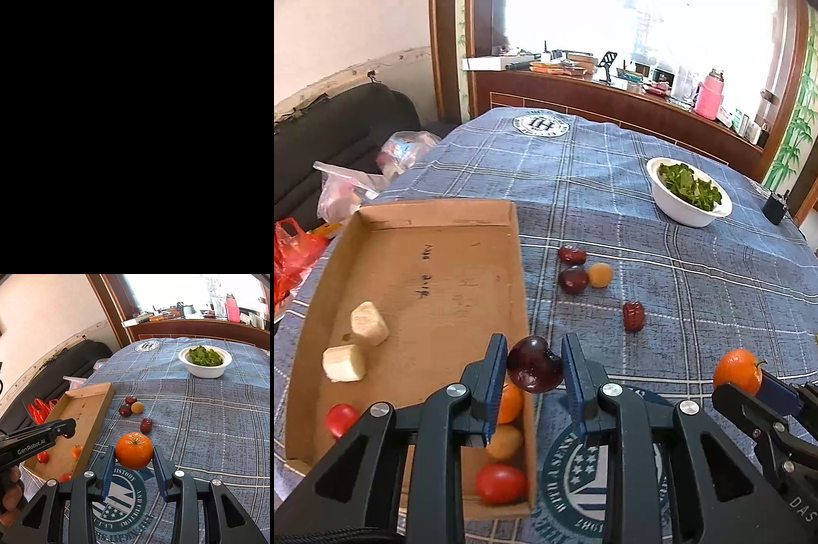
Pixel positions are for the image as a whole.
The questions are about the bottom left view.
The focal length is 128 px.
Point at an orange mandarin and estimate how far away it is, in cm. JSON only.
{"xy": [134, 450], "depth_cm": 10.4}
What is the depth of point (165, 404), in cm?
27.0
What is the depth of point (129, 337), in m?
1.314
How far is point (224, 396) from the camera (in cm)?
22.7
